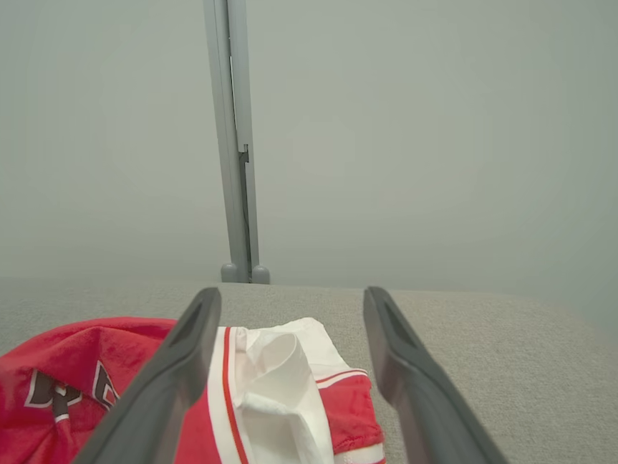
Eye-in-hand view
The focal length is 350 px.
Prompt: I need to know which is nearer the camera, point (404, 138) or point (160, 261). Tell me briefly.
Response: Should be point (404, 138).

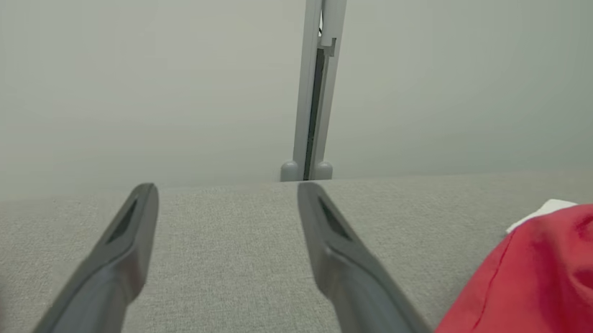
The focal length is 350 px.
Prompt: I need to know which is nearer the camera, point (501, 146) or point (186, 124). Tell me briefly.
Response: Should be point (186, 124).

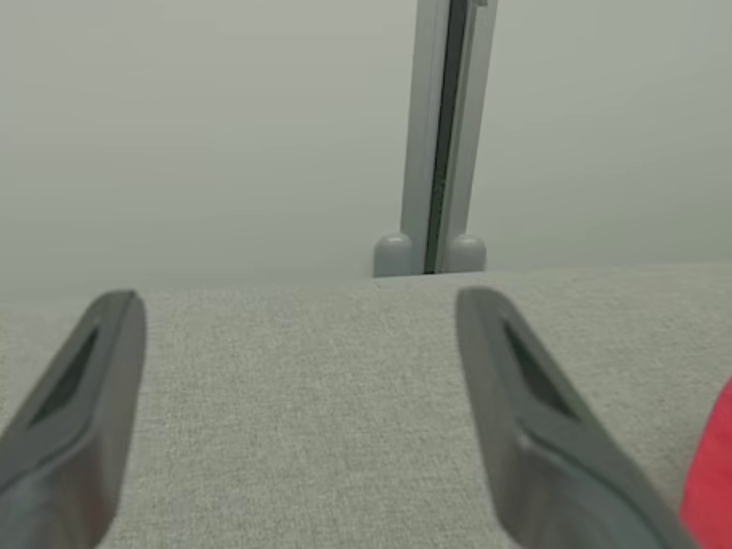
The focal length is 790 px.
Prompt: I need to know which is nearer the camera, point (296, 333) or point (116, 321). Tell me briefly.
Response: Should be point (116, 321).

